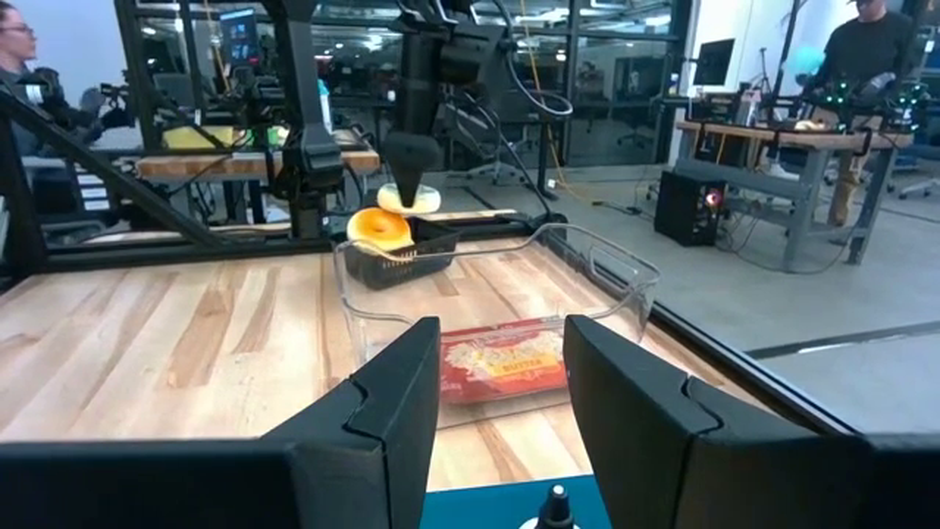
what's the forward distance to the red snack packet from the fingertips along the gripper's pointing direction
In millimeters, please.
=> 259
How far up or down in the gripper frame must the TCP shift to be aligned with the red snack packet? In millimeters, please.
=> down 168
